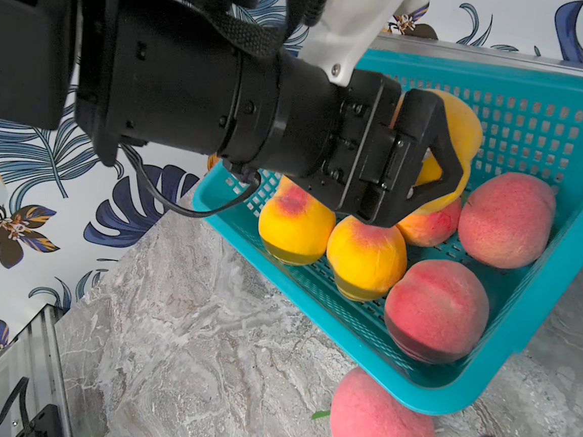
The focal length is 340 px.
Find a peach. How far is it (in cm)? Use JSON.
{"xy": [510, 208], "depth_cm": 26.4}
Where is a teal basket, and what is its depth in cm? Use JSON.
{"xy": [571, 130], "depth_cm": 27.4}
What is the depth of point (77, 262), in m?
0.607
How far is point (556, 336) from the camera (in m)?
0.277
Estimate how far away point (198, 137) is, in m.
0.168
